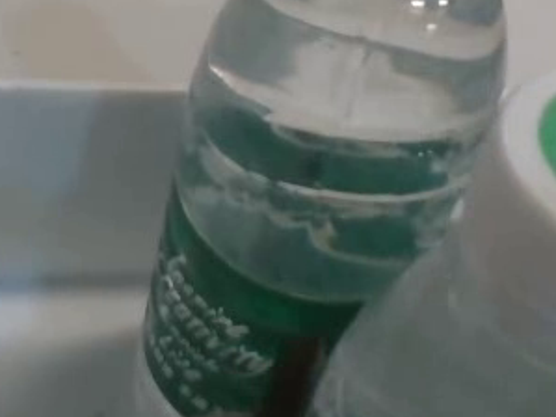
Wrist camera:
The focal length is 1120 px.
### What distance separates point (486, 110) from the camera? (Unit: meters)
0.205

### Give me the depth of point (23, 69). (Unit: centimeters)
38.0

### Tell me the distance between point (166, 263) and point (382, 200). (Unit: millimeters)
63

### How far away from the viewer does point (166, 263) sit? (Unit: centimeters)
24.5

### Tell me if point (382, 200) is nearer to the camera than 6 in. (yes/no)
No

